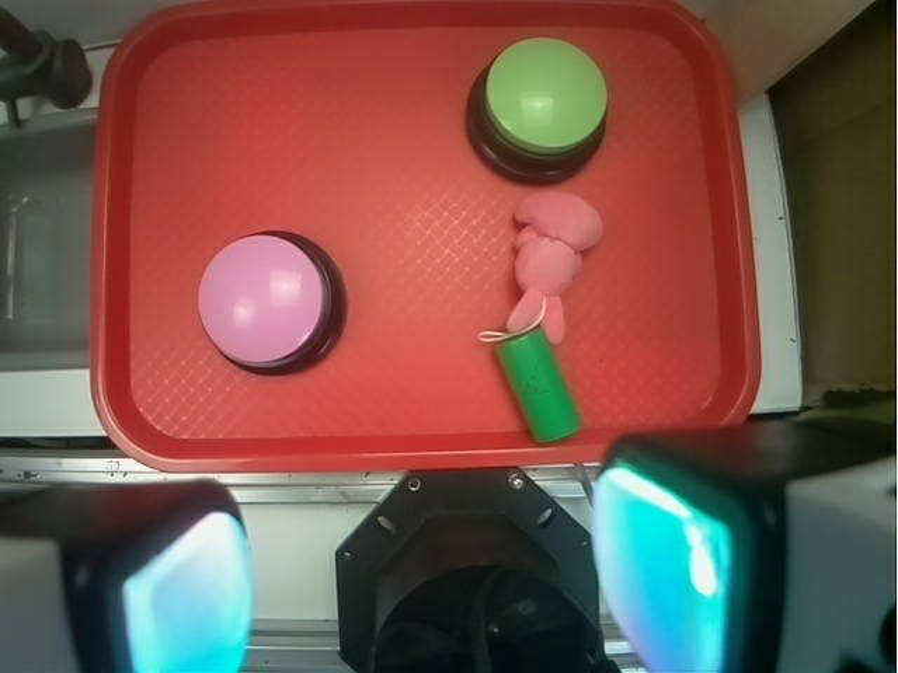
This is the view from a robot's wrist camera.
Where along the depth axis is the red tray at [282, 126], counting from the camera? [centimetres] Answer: 28.9 centimetres
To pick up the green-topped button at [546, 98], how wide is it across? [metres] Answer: 0.071 metres
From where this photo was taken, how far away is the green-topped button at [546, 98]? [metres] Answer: 0.258 metres
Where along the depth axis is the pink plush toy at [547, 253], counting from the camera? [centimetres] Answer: 25.4 centimetres
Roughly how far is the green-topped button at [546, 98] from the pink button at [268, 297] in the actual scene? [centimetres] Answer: 19.2 centimetres
